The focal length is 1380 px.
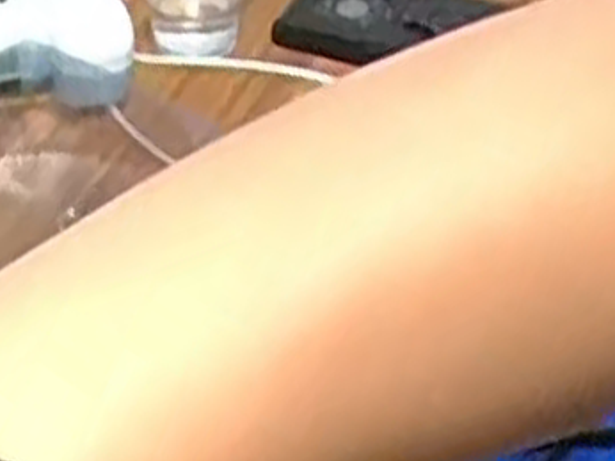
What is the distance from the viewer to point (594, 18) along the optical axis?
25.4 centimetres

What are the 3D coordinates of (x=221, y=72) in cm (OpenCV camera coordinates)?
(-5.0, -9.2, 80.0)

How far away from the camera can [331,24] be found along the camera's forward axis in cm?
83.6

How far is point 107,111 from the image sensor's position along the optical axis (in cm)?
74.1

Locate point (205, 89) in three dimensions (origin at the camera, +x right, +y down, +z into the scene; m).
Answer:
(-0.060, -0.083, 0.809)

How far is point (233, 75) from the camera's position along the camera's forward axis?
79.9 centimetres

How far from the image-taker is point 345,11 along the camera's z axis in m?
0.843

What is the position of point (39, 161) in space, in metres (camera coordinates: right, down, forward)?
(-0.142, -0.037, 0.727)

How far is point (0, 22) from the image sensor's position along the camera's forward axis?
29.99 inches

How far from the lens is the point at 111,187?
70.5cm

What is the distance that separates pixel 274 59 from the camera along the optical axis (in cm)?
80.1

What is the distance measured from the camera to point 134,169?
2.334ft
